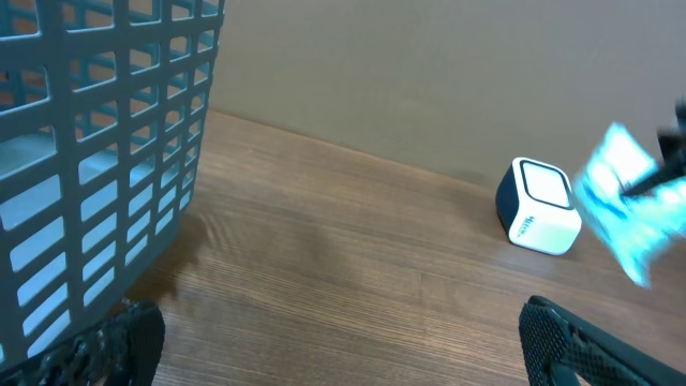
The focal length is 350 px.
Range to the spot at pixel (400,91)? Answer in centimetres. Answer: 56.8 centimetres
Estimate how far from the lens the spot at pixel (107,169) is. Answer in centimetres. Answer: 17.9 centimetres
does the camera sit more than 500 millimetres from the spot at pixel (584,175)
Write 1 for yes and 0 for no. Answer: 0
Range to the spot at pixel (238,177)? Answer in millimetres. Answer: 457 millimetres
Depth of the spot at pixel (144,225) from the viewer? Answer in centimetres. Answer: 24.6 centimetres
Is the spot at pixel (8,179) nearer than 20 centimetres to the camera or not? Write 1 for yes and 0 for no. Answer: 1
